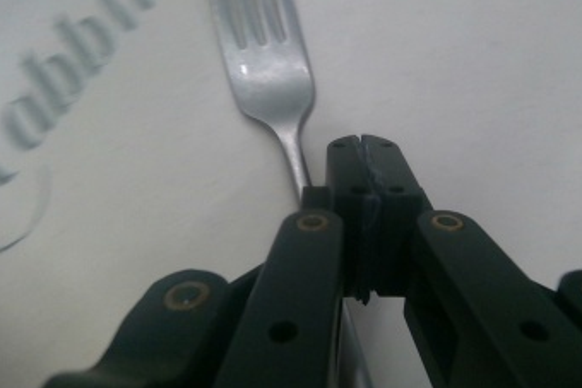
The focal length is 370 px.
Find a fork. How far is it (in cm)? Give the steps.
Location: (259, 31)
Edge pixels: (237, 102), (312, 85)
Size in pixels = sqrt((312 - 237)**2 + (102 - 85)**2) = 77 px
Actual size ~ 2.1 cm
Depth = focal length * actual size / size in pixels = 370 * 2.1 / 77 = 10.1 cm
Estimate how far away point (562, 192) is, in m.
0.118
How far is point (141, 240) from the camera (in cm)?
9.6
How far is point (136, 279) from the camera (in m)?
0.095
